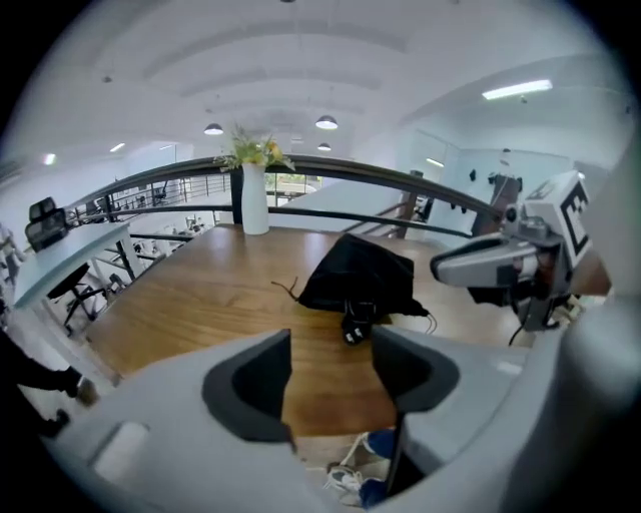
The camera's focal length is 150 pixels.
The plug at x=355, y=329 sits 20 cm from the camera.
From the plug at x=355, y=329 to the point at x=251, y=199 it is 50 cm.
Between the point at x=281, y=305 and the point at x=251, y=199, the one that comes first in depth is the point at x=281, y=305.
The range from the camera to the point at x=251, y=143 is 40 cm.
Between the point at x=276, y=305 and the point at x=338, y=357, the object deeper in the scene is the point at x=276, y=305.
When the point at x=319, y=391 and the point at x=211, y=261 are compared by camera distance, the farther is the point at x=211, y=261.
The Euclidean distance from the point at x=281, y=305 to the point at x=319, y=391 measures 16 cm.
